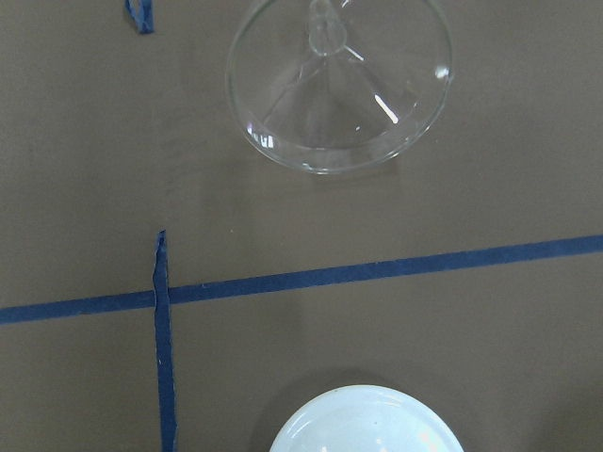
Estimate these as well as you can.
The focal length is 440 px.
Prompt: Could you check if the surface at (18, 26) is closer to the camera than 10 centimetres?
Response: No

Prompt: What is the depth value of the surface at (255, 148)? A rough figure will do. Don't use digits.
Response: Twenty-seven centimetres

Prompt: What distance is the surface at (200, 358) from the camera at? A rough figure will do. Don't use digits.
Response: Twenty-five centimetres

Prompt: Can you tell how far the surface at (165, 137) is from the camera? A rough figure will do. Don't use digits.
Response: Twenty-seven centimetres

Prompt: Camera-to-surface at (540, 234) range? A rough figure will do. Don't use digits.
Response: Twenty-five centimetres

